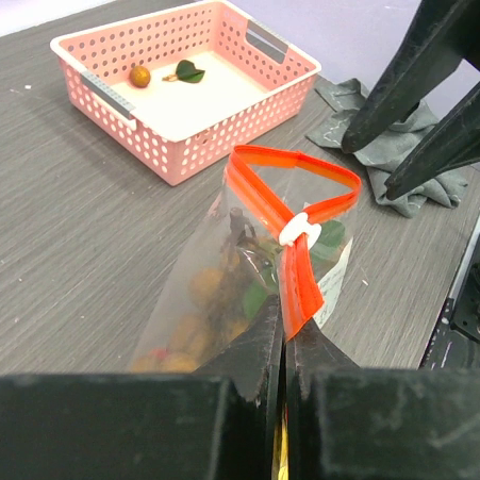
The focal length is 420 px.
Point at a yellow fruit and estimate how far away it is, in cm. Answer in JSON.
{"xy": [141, 77], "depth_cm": 57.7}
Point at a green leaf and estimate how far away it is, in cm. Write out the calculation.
Position in the image: (187, 73)
Opposite edges: (177, 66), (201, 79)
Span in pixels = √((201 - 177)² + (79 - 66)²) = 27 px
Actual span ≈ 4.1 cm
Depth = focal length × actual span / span in pixels = 420 × 4.1 / 27 = 63.8 cm
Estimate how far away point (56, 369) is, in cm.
35.4
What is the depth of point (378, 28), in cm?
69.4
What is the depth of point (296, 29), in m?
0.77
